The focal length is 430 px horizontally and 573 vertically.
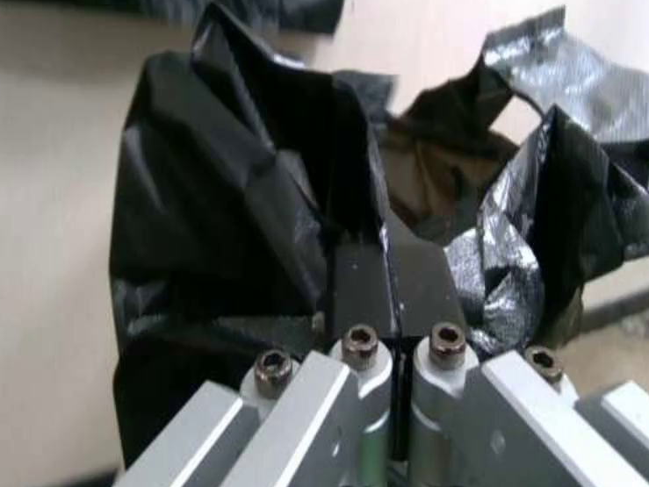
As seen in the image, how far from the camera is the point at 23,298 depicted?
387mm

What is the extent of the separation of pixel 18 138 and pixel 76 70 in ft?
0.20

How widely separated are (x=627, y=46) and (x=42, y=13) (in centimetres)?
89.5

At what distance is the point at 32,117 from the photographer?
346 millimetres

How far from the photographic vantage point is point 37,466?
1.464ft

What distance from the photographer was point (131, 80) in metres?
0.37

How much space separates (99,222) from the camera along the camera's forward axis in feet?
1.30

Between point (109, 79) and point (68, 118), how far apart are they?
4.0cm

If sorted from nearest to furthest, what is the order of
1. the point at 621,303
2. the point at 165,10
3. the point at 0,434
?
the point at 165,10 → the point at 0,434 → the point at 621,303

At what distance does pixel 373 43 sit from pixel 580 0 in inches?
15.83

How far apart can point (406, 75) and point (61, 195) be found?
38.1 cm

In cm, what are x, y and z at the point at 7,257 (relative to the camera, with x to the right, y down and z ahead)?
(-27.0, 0.9, 37.0)

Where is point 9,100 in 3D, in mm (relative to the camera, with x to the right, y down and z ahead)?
(-245, -84, 334)

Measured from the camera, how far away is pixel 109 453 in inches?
19.06

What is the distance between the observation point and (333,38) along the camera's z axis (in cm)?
45.3

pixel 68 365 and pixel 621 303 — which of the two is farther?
pixel 621 303

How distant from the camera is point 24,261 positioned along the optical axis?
0.38 meters

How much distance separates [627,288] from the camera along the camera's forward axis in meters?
1.10

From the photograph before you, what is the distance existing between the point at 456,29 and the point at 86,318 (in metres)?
0.49

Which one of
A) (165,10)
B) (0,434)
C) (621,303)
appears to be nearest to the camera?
(165,10)

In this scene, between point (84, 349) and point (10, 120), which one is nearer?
point (10, 120)

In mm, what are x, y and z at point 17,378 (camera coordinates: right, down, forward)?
(-286, 94, 406)
